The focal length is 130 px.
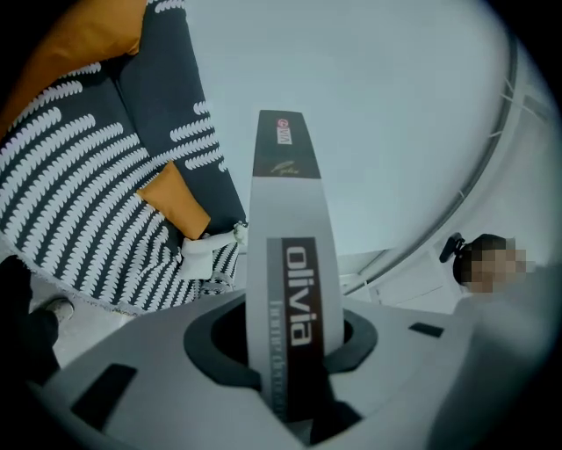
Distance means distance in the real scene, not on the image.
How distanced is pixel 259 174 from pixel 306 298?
89 mm

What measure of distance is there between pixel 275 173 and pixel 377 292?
133.12 inches

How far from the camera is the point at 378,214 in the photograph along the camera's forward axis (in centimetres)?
92.7

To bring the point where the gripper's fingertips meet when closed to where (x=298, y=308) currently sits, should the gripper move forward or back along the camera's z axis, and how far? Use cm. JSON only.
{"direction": "back", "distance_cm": 4.6}

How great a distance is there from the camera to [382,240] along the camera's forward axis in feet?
4.092

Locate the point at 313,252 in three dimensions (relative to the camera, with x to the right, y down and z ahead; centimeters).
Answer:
(1.8, 1.7, 7.6)

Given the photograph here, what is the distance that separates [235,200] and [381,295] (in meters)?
3.169

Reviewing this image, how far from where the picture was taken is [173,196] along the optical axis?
44.8cm

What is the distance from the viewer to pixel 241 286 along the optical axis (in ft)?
3.659

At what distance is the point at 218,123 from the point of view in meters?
0.434

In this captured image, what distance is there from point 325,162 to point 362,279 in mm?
2971

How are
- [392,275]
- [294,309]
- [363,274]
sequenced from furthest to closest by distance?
[363,274] → [392,275] → [294,309]

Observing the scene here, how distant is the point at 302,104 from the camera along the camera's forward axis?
40.3 cm

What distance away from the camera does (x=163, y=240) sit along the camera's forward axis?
1.485ft

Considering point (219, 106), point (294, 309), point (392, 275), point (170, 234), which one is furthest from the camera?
point (392, 275)

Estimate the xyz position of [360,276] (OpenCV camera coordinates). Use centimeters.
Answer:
(174.0, 117.5, 258.5)

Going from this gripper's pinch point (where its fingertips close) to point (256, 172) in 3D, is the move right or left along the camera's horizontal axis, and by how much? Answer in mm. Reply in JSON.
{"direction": "left", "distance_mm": 27}

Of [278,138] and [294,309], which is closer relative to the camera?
[294,309]

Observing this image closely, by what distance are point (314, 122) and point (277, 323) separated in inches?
24.93

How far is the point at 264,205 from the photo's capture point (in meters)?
0.086

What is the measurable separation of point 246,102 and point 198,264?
0.749m

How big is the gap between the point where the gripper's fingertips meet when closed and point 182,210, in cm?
60.4

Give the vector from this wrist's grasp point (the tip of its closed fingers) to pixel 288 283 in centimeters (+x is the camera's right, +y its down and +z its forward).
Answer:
(-0.5, -2.1, -4.1)

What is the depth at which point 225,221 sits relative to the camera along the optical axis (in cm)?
77.7

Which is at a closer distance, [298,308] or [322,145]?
[298,308]

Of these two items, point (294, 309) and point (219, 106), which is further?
point (219, 106)

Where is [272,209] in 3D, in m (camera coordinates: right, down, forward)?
(-0.006, -0.009, 0.085)
